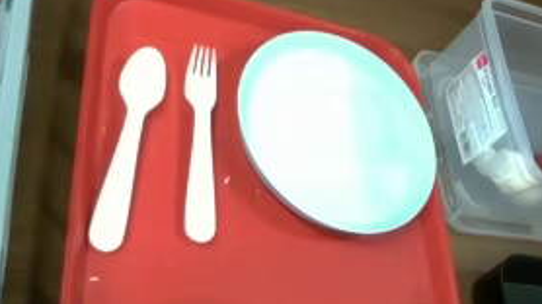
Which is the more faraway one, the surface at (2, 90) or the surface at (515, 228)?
surface at (515, 228)
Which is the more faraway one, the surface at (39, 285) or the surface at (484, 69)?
surface at (484, 69)
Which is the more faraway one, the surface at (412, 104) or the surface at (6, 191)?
surface at (412, 104)
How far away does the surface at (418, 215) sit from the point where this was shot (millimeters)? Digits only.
526
